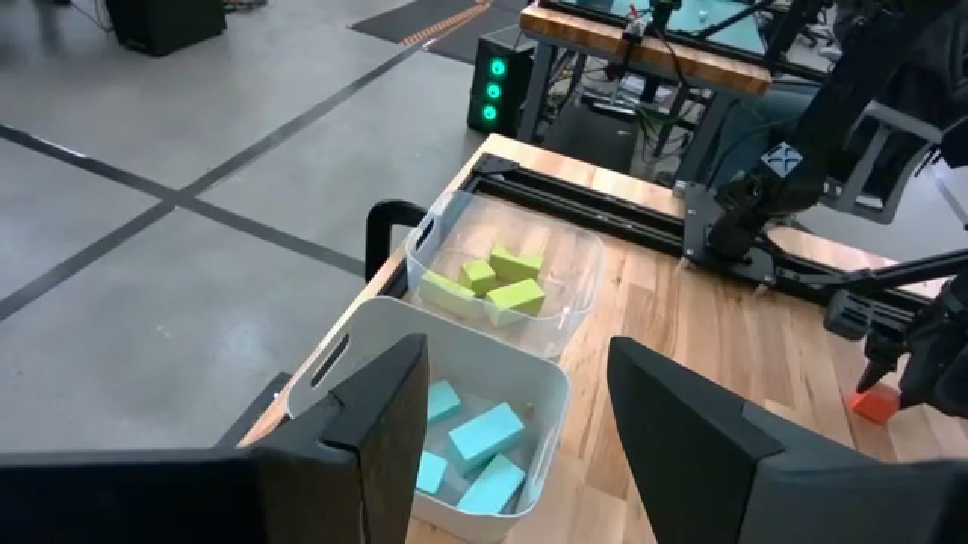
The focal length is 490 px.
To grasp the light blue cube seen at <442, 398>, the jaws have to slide left.
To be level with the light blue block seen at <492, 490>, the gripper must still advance 20.7 cm.
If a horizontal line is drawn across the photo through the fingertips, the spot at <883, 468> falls below it.
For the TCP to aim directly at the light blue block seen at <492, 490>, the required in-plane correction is 0.7 cm left and 23.3 cm down.
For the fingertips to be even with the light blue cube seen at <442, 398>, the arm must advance 28.2 cm.
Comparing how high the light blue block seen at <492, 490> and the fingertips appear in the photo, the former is lower.
